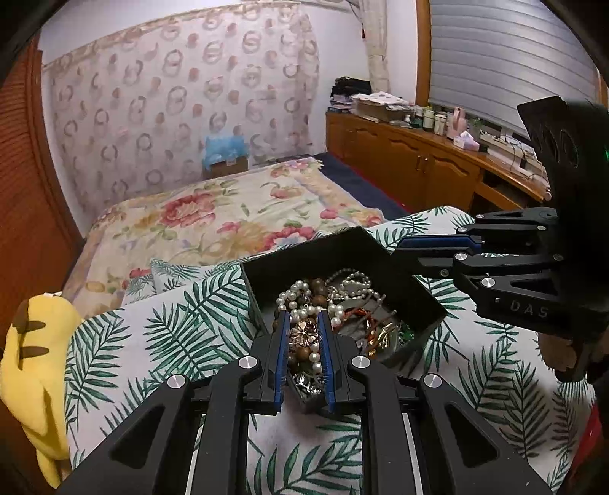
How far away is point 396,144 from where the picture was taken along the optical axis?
1.363 m

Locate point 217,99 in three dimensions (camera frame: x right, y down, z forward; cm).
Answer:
(-68.4, -126.0, 143.5)

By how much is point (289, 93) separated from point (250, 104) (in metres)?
0.344

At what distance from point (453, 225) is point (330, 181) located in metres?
0.871

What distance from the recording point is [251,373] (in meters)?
0.074

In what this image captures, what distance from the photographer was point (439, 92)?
124.0cm

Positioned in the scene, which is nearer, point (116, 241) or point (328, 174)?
point (116, 241)

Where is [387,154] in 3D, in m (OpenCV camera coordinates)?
(0.596, -0.748, 1.477)

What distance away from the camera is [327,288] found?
0.234m

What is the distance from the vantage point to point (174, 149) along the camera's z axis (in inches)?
59.52

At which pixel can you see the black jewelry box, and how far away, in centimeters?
[415,293], 18.3 centimeters

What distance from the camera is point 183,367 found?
0.577 feet

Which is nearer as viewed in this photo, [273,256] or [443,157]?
[273,256]

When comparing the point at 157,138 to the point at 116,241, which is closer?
the point at 116,241

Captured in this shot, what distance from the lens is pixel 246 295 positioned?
0.786 feet

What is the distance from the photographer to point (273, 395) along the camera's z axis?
68 millimetres

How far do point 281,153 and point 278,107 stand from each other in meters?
0.433

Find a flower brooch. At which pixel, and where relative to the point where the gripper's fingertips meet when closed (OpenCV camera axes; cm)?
[303, 335], offset (0.0, 2.4, 4.4)

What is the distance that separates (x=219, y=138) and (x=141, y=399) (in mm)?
1949
